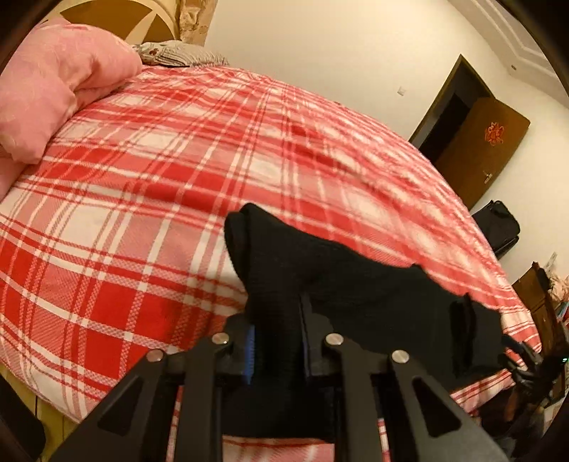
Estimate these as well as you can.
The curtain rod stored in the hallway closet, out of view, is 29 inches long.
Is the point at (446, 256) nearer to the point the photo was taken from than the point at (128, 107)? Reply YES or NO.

NO.

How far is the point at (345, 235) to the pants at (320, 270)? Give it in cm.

9.3

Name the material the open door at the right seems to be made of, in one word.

Wood

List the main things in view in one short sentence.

A black garment lies on a red and white plaid bedspread, with something pink and puffy at the left, a door at the back and dark gripper parts at the edges.

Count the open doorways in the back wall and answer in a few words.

One open doorway

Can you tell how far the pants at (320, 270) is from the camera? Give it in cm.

17.5

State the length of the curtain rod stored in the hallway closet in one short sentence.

The curtain rod is 29 inches long.

